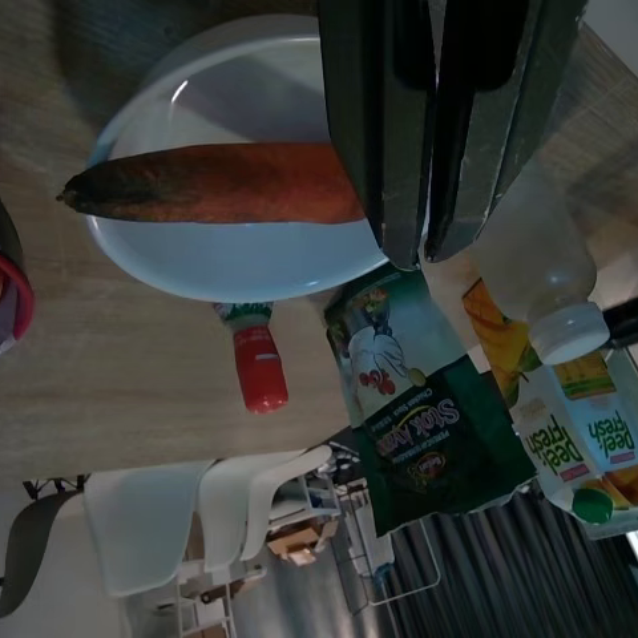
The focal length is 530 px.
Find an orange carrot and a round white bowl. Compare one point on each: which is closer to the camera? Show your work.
Orange carrot: pixel (213, 182), depth ≈ 19.7 cm
Round white bowl: pixel (200, 259), depth ≈ 25.4 cm
Comparison: 19.7 < 25.4
Closer: orange carrot
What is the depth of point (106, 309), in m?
0.348
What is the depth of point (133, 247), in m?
0.231
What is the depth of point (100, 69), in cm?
20.0
